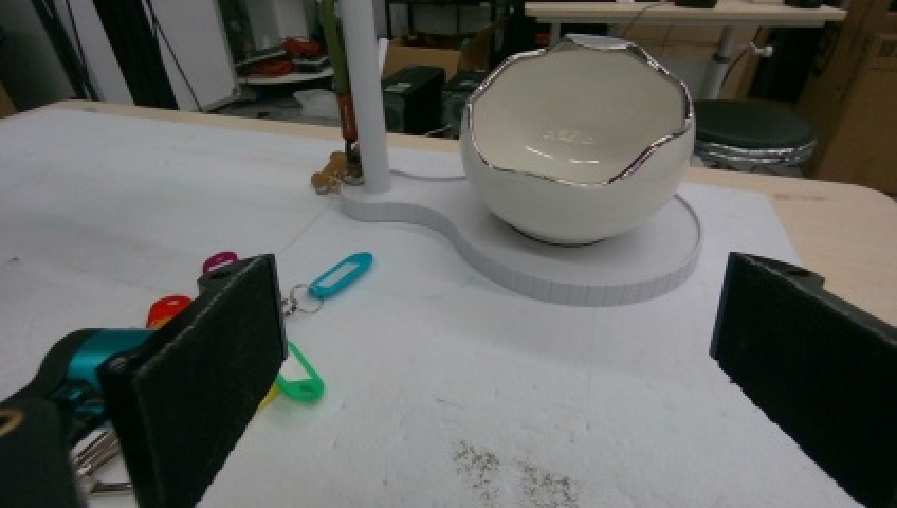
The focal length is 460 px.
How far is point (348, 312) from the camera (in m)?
0.257
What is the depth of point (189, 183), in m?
0.390
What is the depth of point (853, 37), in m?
1.612
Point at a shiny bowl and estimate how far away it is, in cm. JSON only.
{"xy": [578, 125], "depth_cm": 31.0}
